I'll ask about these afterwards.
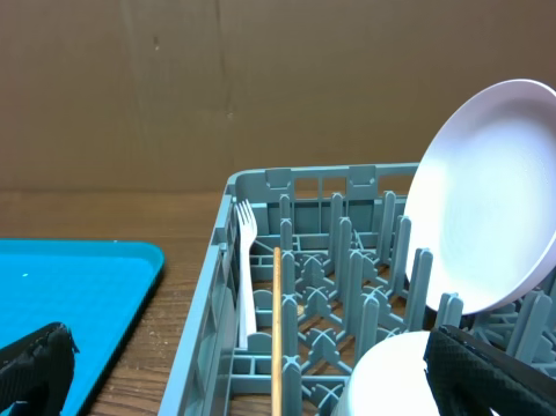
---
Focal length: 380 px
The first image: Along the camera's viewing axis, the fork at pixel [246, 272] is 14.0 inches out.
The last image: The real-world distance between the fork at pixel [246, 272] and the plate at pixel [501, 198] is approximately 8.7 inches.
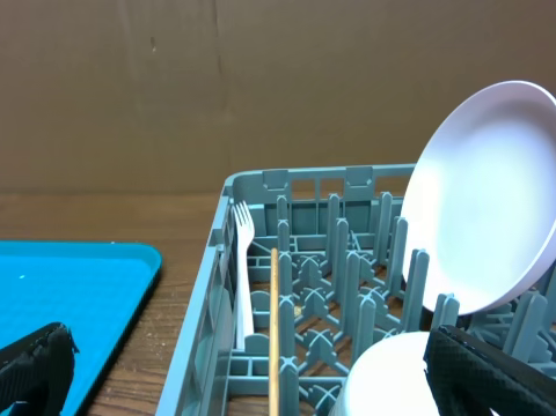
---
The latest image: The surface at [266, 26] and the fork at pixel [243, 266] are 13.9 inches apart.
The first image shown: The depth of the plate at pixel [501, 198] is 12.0 inches.
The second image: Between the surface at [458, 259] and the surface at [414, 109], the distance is 12.1 inches.
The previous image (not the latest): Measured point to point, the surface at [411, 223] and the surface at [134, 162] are 18.8 inches apart.
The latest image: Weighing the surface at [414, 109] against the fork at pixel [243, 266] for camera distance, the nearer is the fork at pixel [243, 266].
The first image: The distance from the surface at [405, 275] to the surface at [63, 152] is 23.3 inches.
